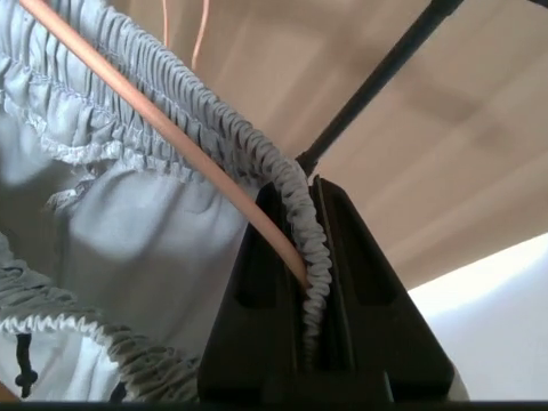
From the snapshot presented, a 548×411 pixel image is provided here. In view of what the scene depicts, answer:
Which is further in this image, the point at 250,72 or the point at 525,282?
the point at 525,282

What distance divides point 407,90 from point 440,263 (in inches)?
25.40

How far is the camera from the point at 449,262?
1096 mm

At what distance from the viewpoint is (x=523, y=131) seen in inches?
27.28

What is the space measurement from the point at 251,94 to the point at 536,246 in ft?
2.599

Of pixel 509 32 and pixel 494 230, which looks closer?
pixel 509 32

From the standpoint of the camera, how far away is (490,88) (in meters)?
0.640

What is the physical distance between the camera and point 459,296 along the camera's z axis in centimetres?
106.6

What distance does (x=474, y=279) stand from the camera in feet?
3.383

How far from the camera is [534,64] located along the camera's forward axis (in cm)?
59.3

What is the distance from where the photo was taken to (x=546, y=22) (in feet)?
1.758

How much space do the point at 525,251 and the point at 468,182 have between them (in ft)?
0.890

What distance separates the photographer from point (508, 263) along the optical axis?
95.8 cm

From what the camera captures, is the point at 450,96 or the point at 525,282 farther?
the point at 525,282

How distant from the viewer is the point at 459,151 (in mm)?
770

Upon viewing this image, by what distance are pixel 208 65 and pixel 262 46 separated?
0.104 m

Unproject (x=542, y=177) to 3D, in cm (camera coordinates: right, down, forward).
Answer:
(56.8, -5.9, 76.6)

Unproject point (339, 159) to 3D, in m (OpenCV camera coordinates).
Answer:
(0.148, -0.103, 0.827)

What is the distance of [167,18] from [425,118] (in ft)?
1.645

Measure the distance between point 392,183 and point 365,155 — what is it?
0.127 metres

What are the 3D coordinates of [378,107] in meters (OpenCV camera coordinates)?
(0.200, -0.186, 0.701)
